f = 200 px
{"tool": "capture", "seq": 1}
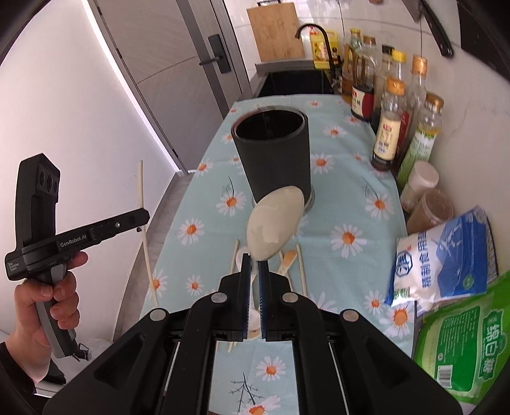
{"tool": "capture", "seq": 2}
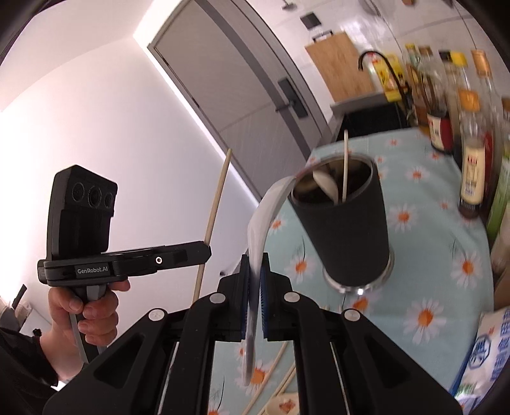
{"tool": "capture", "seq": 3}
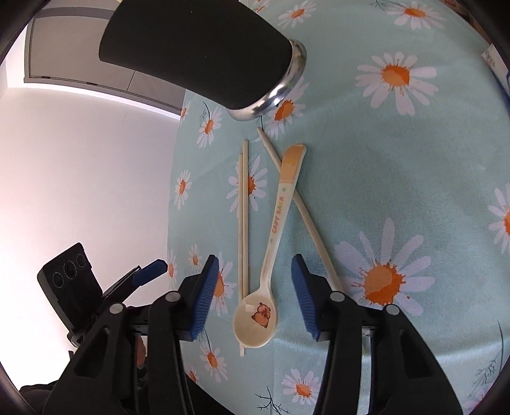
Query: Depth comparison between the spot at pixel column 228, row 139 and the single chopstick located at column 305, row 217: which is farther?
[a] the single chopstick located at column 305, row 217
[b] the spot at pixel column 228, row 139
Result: [b] the spot at pixel column 228, row 139
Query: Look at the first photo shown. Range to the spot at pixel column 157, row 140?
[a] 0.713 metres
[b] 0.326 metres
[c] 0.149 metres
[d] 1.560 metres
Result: [d] 1.560 metres
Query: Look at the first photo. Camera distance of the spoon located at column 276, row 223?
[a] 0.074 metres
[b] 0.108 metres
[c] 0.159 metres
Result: [b] 0.108 metres
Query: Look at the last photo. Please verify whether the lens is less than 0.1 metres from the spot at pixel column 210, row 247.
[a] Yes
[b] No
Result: [b] No
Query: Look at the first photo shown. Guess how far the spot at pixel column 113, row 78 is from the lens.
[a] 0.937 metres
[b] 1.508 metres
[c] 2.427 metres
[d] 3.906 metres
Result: [a] 0.937 metres
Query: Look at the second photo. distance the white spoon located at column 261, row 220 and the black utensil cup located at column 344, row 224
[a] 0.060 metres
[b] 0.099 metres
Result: [b] 0.099 metres
